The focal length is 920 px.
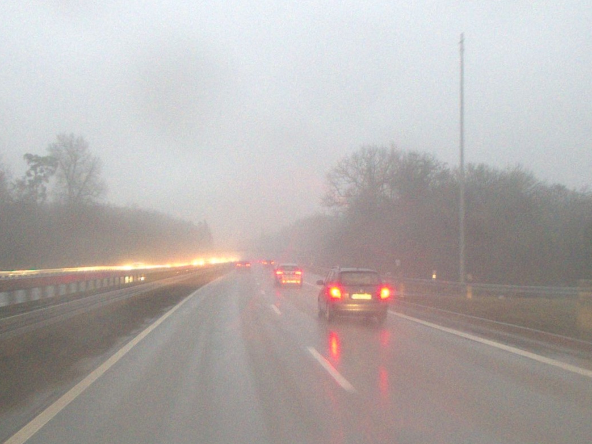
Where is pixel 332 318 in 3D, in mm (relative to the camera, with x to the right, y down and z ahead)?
(949, 2383, 23610)

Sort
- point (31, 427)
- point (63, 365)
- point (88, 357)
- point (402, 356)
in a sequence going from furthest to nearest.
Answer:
1. point (402, 356)
2. point (88, 357)
3. point (63, 365)
4. point (31, 427)

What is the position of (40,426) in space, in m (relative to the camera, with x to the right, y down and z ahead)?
(-2.39, 1.82, 8.37)

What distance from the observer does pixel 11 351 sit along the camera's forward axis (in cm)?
1477

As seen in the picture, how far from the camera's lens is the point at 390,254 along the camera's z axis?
23.5m

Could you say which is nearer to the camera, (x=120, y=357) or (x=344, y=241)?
(x=120, y=357)

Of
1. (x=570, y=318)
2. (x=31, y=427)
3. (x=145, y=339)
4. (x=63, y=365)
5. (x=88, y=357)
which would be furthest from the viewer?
(x=570, y=318)

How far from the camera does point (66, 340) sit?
56.9 feet

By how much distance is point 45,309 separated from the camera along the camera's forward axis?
17.3 m

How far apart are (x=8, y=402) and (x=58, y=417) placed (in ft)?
2.45

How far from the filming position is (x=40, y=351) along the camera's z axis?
1495 cm

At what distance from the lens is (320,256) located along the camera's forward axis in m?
23.5

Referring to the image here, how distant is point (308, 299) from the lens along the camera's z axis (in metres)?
23.4

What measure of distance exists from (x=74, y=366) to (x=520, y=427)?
696 cm

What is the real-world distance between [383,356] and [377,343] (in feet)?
1.17

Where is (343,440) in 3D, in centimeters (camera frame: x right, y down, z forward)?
(41, 184, 802)

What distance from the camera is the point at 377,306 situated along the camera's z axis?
23425 mm

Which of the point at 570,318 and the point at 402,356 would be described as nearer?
the point at 570,318

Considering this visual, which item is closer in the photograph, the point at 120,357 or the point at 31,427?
the point at 31,427

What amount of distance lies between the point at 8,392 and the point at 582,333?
12.4 m

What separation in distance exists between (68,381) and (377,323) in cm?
1309

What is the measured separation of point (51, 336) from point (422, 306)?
9961 mm

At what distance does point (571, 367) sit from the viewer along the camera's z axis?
578 inches
